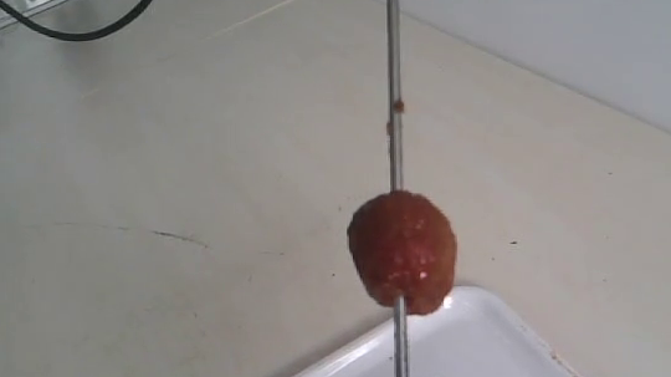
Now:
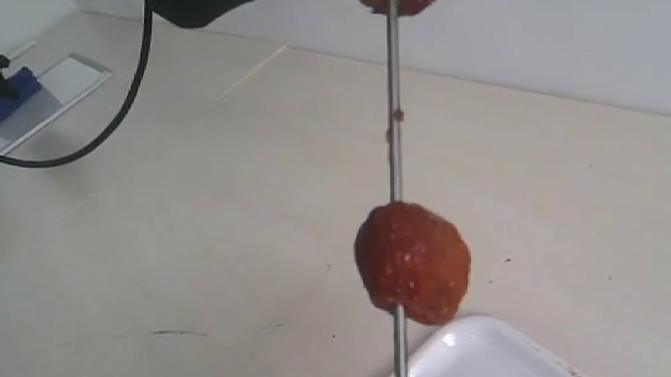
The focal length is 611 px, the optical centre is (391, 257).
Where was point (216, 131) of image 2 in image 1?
[245, 48]
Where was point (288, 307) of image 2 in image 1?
[293, 239]
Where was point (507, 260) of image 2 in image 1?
[513, 242]
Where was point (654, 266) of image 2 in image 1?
[647, 279]
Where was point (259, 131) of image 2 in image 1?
[289, 59]
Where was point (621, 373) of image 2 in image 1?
[597, 367]
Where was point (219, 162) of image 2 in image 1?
[243, 80]
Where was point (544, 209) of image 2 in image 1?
[556, 203]
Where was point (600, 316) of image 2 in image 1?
[588, 312]
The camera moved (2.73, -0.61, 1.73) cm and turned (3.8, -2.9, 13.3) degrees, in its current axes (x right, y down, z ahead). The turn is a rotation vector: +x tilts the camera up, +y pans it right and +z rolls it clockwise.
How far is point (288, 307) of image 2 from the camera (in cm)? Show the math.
In image 1: (293, 239)
Lens distortion: small
Without the rotation = (293, 239) rotated by (-3.8, 2.9, -13.3) degrees = (327, 299)
Shift in x = 327 - 288 = 39 px
Pixels from centre = 327 - 391 = -64 px
Depth = (focal length * move right - pixels from centre * move ahead) / shift = (611 * 2.73 - (-64) * 1.73) / 39 = (1668.03 - (-110.72)) / 39 = 1778.75 / 39 = 45.6 cm
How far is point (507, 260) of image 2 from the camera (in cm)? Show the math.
In image 1: (513, 242)
Lens distortion: small
Without the rotation = (513, 242) rotated by (-3.8, 2.9, -13.3) degrees = (543, 251)
Shift in x = 543 - 507 = 36 px
Pixels from centre = 543 - 391 = 152 px
Depth = (focal length * move right - pixels from centre * move ahead) / shift = (611 * 2.73 - 152 * 1.73) / 36 = (1668.03 - 262.96) / 36 = 1405.07 / 36 = 39.0 cm
